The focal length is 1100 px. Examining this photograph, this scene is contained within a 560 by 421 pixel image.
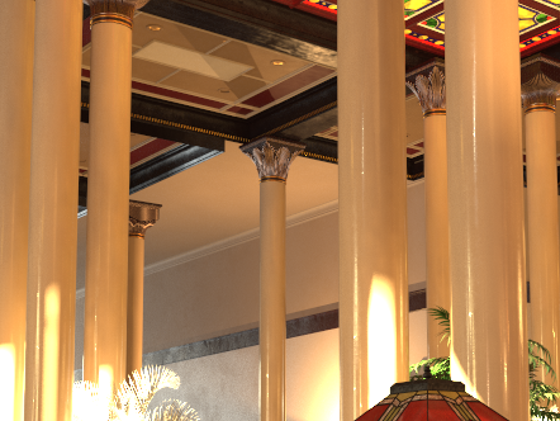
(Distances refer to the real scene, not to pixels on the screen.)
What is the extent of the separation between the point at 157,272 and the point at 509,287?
69.3 feet

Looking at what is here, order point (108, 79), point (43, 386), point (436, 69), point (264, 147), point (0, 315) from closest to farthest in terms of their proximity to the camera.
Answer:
point (43, 386) → point (0, 315) → point (108, 79) → point (436, 69) → point (264, 147)

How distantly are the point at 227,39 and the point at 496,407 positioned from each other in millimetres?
9032

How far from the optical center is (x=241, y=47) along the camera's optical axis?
13281 mm

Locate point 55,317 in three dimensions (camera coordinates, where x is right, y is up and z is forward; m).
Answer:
(-1.65, -0.83, 8.75)

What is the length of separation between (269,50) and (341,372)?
27.0 feet

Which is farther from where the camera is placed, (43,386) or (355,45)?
(43,386)

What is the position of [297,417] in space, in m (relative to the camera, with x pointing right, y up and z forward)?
(0.35, -3.80, 20.30)

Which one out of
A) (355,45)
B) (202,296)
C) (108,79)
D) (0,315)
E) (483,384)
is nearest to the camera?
(483,384)

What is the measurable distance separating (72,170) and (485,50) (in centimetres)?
481

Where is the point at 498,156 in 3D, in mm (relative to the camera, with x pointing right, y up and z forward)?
(964, 247, 4892)

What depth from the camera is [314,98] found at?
47.7 ft

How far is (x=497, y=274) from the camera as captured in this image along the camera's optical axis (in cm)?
475

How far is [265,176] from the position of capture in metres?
15.5

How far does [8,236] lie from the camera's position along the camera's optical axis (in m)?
9.59

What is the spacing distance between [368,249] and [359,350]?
51cm

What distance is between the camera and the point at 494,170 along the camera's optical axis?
4.87m

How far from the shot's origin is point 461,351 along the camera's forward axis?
4744mm

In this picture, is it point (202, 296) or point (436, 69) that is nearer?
point (436, 69)

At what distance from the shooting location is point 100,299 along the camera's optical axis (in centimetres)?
993

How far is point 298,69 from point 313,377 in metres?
7.80

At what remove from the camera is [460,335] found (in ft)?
15.6

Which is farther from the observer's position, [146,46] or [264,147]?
[264,147]
